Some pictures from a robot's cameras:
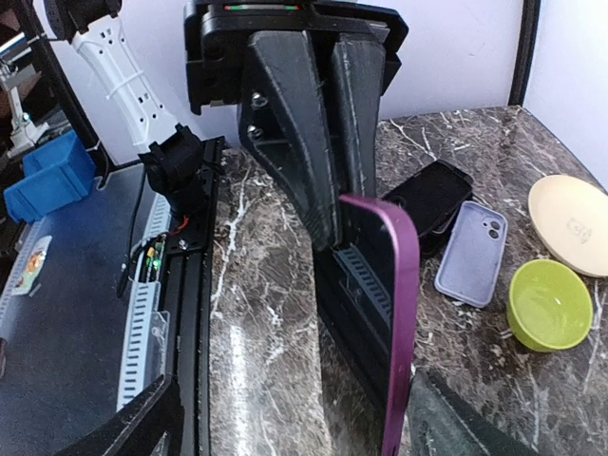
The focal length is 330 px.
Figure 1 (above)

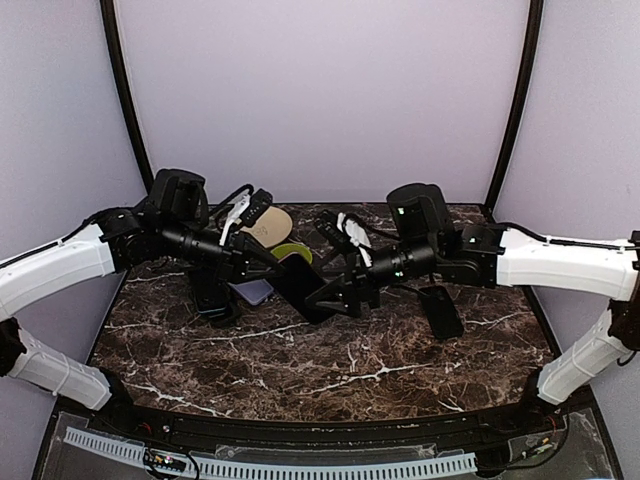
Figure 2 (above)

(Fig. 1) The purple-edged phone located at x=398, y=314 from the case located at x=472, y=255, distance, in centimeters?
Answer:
36.4
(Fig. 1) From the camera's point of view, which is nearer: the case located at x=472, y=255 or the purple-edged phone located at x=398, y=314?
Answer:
purple-edged phone
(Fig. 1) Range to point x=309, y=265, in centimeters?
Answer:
42.6
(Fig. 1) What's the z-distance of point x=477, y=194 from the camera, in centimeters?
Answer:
45.7
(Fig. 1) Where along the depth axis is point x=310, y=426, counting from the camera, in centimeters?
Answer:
29.2
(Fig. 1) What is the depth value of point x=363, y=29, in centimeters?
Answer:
11.4
